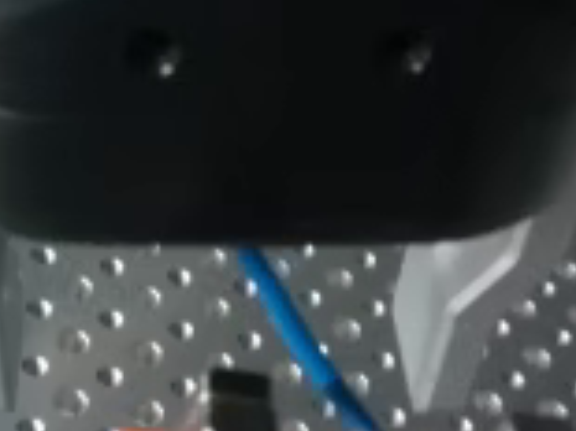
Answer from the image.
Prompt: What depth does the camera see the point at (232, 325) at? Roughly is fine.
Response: 318 millimeters

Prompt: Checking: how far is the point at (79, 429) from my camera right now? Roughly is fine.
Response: 275 millimeters

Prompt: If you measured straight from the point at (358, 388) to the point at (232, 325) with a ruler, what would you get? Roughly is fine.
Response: 40 millimeters

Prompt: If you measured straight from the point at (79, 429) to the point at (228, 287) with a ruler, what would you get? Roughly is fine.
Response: 70 millimeters

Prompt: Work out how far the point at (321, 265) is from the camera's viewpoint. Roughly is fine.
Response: 347 millimeters

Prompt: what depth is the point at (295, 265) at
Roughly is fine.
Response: 343 millimeters

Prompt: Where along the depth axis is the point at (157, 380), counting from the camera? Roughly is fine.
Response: 294 millimeters

